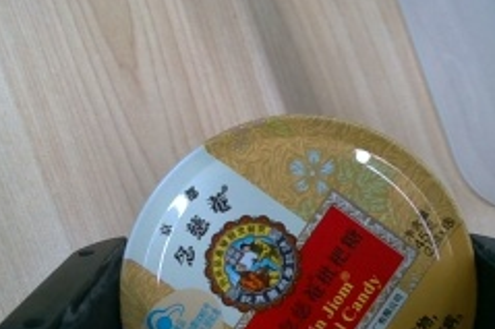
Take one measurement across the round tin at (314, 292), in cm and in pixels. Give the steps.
True size ≈ 6.6 cm
Edge pixels: (123, 292), (475, 292)
Size in the image = 475 − 123 = 352 px
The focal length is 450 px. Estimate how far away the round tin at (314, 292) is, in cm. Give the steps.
Distance = focal length × true size ÷ size in the image = 450 × 6.6 ÷ 352 = 8.4 cm
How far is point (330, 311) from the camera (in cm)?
8.2
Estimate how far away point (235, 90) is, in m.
0.15
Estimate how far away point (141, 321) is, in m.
0.08
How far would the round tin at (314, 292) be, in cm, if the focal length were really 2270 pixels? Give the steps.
Distance = focal length × true size ÷ size in the image = 2270 × 6.6 ÷ 352 = 42.6 cm
